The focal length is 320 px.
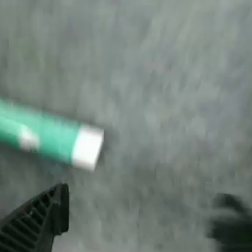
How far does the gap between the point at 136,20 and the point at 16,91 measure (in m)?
0.085

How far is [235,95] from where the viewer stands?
0.636 ft

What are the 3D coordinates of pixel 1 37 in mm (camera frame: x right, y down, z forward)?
(-75, -54, 190)

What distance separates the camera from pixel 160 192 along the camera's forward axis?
179mm

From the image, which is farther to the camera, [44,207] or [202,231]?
[202,231]

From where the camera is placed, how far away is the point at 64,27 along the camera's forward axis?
19.5 centimetres

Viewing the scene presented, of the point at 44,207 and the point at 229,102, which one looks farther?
the point at 229,102

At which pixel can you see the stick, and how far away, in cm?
[26,128], 16.1 cm

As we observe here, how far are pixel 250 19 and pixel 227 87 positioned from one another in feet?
0.151

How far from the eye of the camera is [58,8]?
0.197 meters

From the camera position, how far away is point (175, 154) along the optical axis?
0.184 meters

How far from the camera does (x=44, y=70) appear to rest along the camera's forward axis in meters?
0.187

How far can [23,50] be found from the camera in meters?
0.189

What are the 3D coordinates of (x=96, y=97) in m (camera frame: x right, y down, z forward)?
(-0.017, -0.017, 0.187)

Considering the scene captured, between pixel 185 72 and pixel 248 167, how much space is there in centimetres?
6.5

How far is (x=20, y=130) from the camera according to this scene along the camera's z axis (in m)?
0.161

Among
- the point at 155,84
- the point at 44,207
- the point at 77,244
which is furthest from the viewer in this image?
the point at 155,84

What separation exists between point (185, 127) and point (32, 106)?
0.090m
